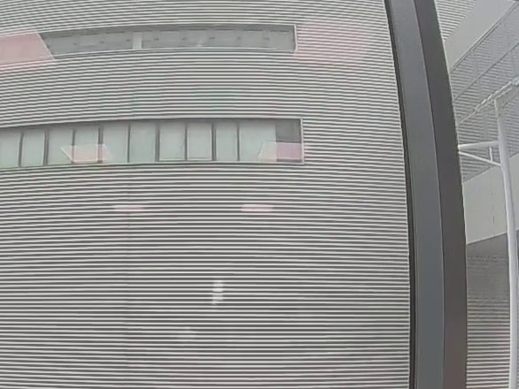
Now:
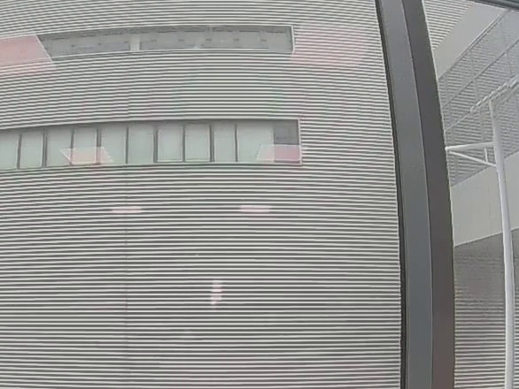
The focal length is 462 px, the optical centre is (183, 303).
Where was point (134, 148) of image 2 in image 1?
[135, 147]
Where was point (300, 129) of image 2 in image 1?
[303, 128]
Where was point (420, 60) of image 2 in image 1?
[431, 54]
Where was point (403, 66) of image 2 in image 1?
[412, 59]
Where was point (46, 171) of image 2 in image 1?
[46, 168]
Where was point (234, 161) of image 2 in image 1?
[236, 159]
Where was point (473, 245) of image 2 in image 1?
[478, 245]
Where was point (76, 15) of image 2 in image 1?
[76, 11]
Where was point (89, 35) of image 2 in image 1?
[88, 27]
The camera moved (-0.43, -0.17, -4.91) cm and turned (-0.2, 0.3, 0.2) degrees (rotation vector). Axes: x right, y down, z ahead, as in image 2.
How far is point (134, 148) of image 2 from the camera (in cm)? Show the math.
In image 1: (135, 147)
Lens distortion: too large to triangulate
Estimated depth ≈ 121.6 cm
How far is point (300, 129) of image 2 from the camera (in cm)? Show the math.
In image 1: (303, 128)
Lens distortion: too large to triangulate
Estimated depth ≈ 119.8 cm
